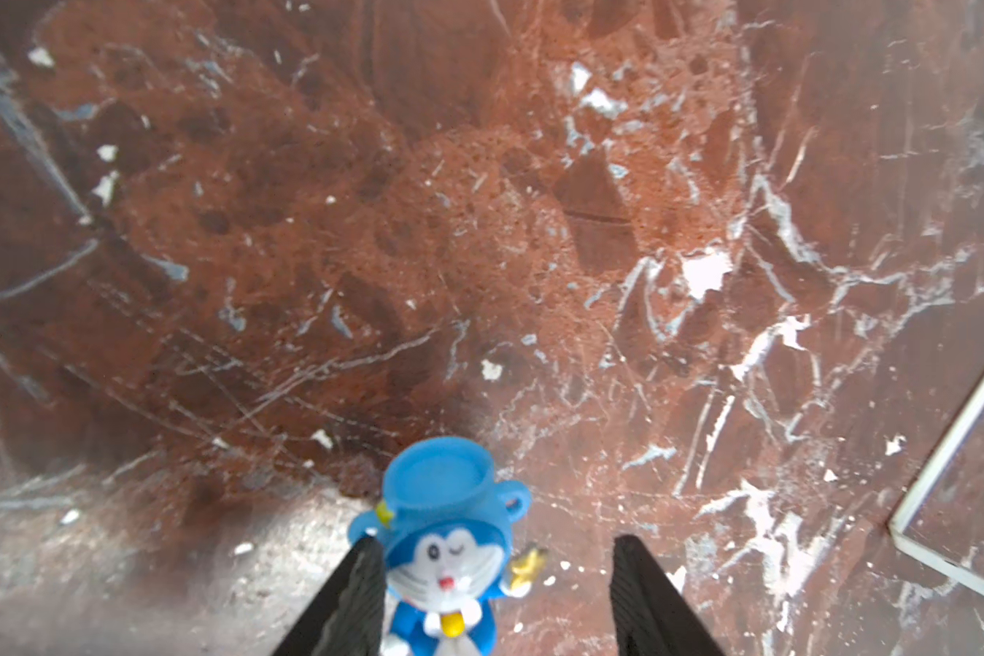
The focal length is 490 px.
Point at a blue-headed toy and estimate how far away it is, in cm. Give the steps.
Position in the image: (443, 516)
Edges: (357, 518), (509, 596)
Apparent size = √((509 - 357)² + (596 - 518)²) = 171 px
Physical size ≈ 3.6 cm
Distance = focal length · physical size / apparent size = 490 · 3.6 / 171 = 10.3 cm
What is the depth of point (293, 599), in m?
0.110
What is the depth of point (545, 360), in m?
0.132
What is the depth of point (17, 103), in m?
0.079
